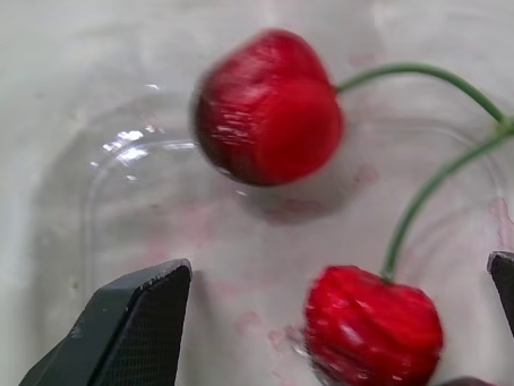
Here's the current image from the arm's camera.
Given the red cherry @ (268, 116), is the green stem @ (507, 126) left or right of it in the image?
right

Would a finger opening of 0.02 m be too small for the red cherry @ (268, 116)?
yes

